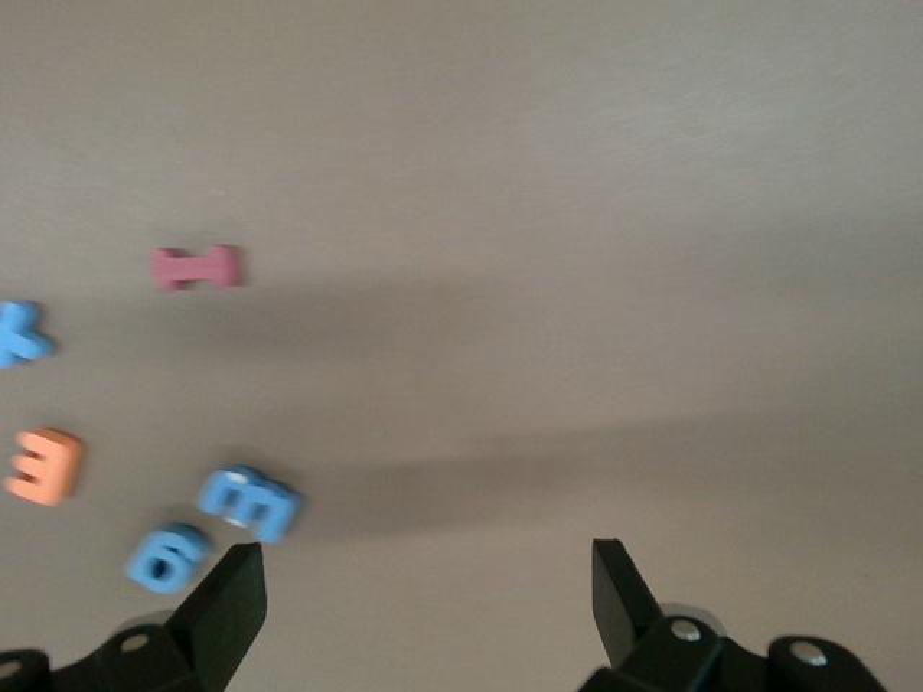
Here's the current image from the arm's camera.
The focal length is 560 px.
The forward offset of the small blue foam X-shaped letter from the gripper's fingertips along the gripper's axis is 7 centimetres.
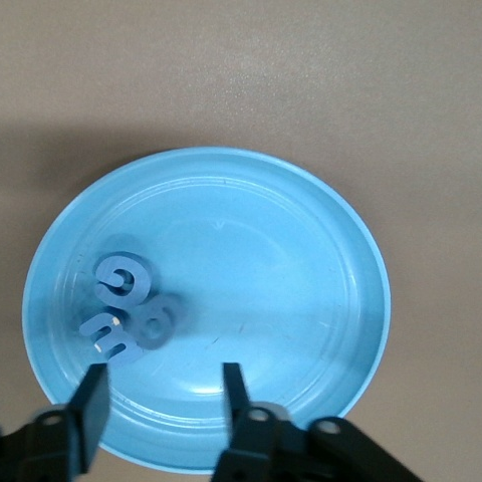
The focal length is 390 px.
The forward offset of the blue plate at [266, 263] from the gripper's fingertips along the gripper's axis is 6 centimetres.
